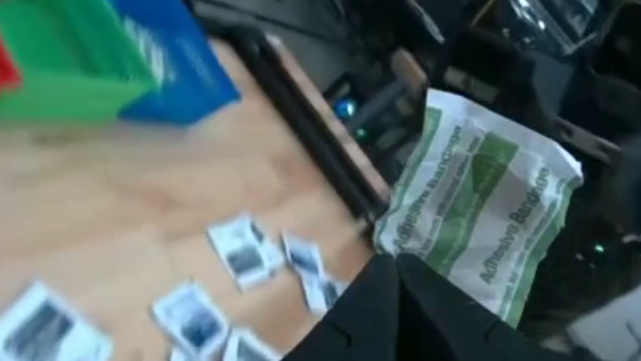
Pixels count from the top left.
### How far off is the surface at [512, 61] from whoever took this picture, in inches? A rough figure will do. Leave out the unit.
11

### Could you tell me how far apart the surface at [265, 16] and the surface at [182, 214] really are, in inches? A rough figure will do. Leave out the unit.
143

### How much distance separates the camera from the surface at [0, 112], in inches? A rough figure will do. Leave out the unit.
13

